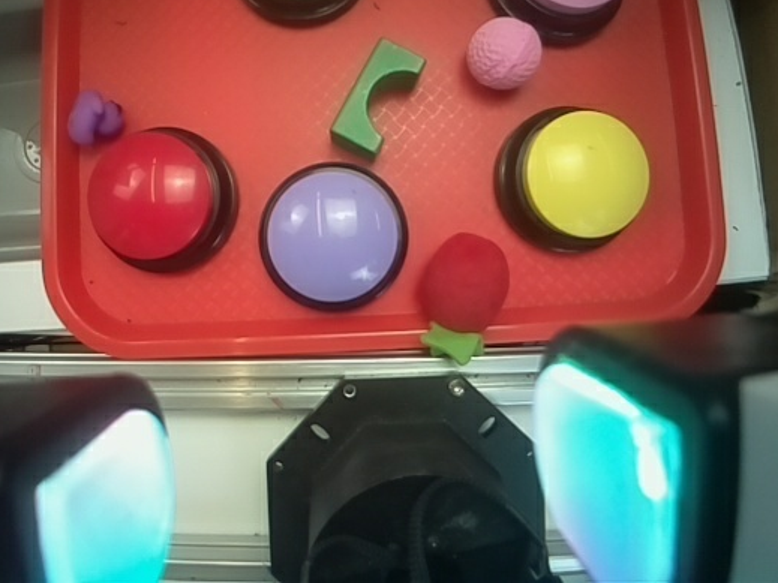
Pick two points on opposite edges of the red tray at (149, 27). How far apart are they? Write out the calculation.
Real size ≈ 41.0 cm
Opposite edges: (44, 124), (707, 89)
Size in the image = √((707 − 44)² + (124 − 89)²) = 664 px
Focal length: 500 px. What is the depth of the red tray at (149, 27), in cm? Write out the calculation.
Distance from the camera = focal length × real size / size in the image = 500 × 41.0 / 664 = 30.9 cm
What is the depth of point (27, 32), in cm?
30.9
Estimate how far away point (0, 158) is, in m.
0.303
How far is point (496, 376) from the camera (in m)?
0.292
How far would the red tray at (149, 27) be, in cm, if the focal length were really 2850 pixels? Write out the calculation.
Distance from the camera = focal length × real size / size in the image = 2850 × 41.0 / 664 = 176.0 cm
